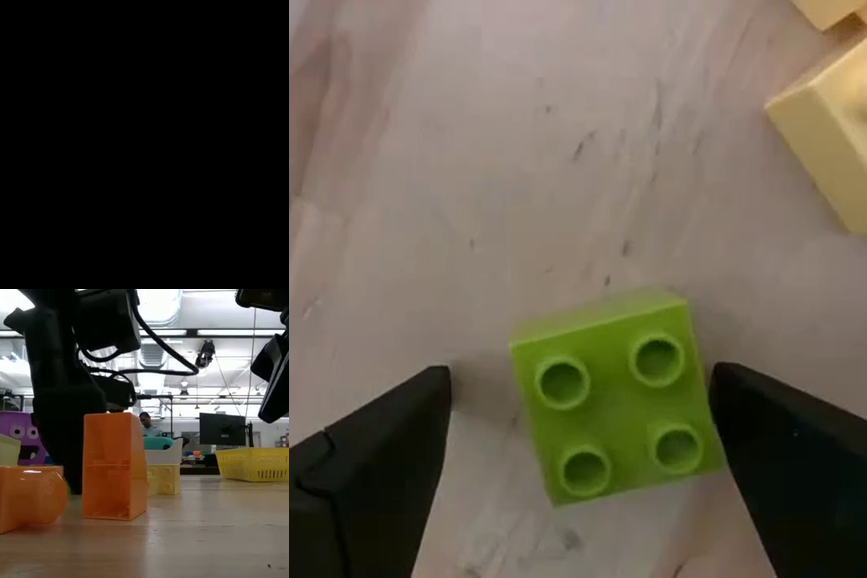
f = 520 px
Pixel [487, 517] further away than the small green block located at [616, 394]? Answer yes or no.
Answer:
yes
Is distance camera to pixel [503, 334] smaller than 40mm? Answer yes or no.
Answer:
no
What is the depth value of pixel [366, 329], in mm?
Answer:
102
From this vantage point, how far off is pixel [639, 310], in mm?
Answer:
85
